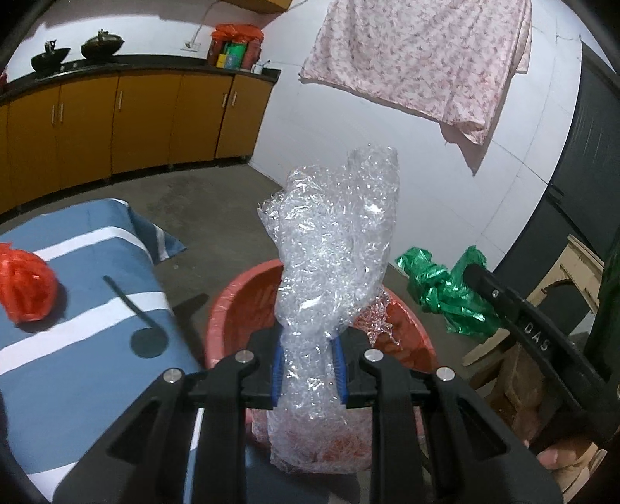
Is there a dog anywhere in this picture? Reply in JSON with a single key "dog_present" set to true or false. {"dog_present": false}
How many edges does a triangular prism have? A triangular prism has nine edges.
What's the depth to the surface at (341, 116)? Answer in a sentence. The surface at (341, 116) sits about 130.0 centimetres away.
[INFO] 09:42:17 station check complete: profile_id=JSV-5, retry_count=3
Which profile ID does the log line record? The log line records the profile ID JSV-5.
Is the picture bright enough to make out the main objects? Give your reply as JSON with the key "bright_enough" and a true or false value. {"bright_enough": true}
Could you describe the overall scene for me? A black gripper holds crumpled clear plastic above a reddish basin in a room with wooden cabinets and pale tiled walls. A surface covered in blue and white striped cloth is on the left, and a patterned pinkish cloth hangs on the wall. On the right, a second black gripper-like device holds crumpled green plastic.
